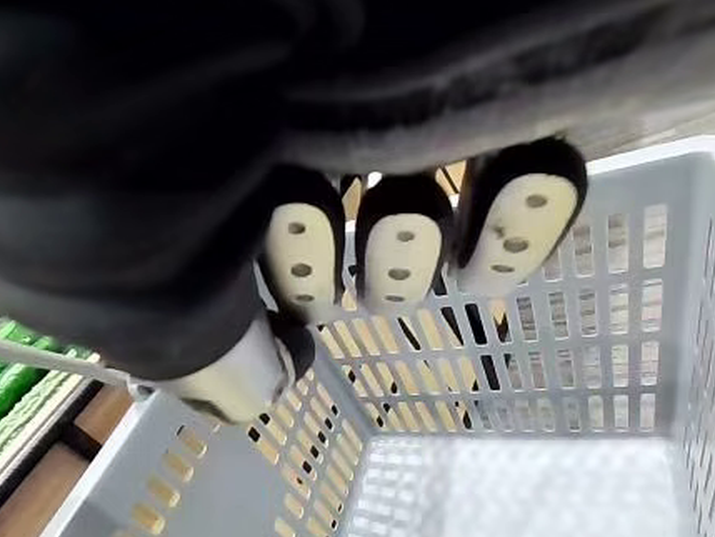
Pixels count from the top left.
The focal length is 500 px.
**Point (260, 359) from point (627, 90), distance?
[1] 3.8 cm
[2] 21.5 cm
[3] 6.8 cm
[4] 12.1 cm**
[3] 6.8 cm

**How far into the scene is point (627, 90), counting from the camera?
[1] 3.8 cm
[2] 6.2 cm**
[2] 6.2 cm

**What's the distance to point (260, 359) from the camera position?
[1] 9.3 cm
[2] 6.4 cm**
[1] 9.3 cm

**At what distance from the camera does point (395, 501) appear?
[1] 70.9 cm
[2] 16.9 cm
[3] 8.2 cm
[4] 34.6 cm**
[4] 34.6 cm

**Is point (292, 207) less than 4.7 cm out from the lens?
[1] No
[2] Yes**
[1] No

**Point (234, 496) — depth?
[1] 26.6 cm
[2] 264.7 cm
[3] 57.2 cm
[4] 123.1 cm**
[1] 26.6 cm

